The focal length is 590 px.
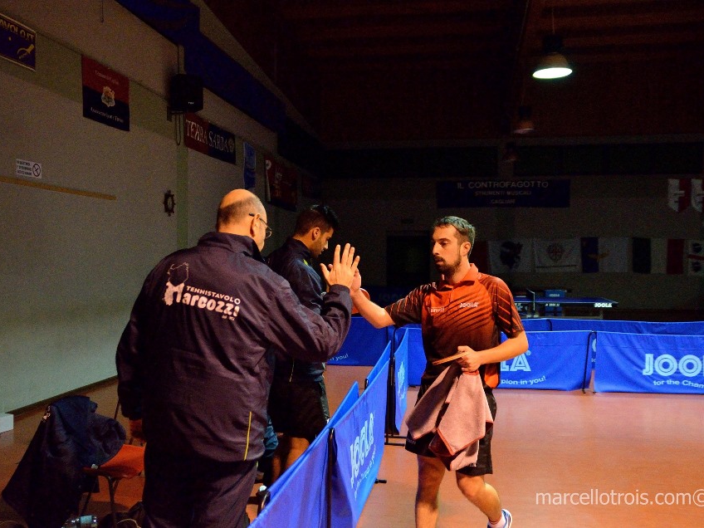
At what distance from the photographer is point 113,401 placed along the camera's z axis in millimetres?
7059

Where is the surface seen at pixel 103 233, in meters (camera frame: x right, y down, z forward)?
(-3.22, -0.39, 7.72)

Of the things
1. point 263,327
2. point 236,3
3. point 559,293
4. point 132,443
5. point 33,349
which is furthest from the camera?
point 559,293

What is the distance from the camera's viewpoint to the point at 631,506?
4.12m

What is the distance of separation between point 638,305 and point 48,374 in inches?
638

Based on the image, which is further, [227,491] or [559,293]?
[559,293]

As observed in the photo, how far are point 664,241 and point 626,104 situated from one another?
4.21 m

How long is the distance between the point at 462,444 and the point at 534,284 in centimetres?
1605

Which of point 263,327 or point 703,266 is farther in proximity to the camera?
point 703,266

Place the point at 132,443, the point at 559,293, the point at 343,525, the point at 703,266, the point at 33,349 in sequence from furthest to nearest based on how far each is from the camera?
the point at 703,266 → the point at 559,293 → the point at 33,349 → the point at 132,443 → the point at 343,525

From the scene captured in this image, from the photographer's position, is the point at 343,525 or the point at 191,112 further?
the point at 191,112

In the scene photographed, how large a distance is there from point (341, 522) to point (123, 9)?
746 centimetres

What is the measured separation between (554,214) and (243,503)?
57.1ft

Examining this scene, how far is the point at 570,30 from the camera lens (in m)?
13.3

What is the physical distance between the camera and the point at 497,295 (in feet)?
10.1

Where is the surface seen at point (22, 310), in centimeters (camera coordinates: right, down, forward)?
(-354, 50, 640)

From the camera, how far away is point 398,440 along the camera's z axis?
18.1 ft

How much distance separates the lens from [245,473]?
2.08 metres

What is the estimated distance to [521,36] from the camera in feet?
39.6

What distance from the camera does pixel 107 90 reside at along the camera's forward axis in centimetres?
761

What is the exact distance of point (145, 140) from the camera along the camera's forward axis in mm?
8540

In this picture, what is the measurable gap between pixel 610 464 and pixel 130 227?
21.6 feet

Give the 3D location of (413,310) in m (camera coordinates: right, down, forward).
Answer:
(0.34, 0.26, 3.29)
